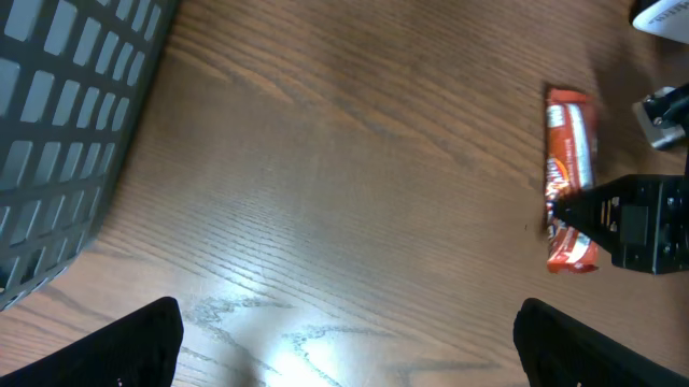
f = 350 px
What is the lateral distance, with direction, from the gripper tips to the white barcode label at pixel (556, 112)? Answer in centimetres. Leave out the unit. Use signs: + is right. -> 20.0
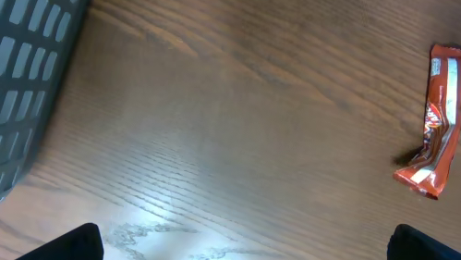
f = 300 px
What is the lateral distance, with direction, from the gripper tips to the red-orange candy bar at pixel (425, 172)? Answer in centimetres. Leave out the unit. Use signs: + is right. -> 19.4
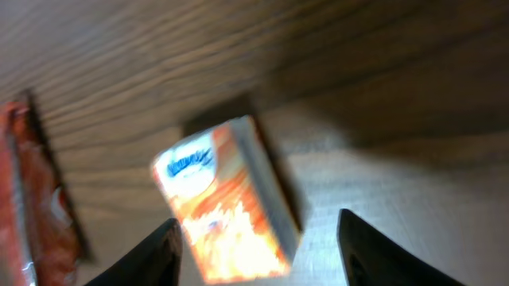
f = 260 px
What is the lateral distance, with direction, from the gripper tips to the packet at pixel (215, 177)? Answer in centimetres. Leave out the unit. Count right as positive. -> -1.6
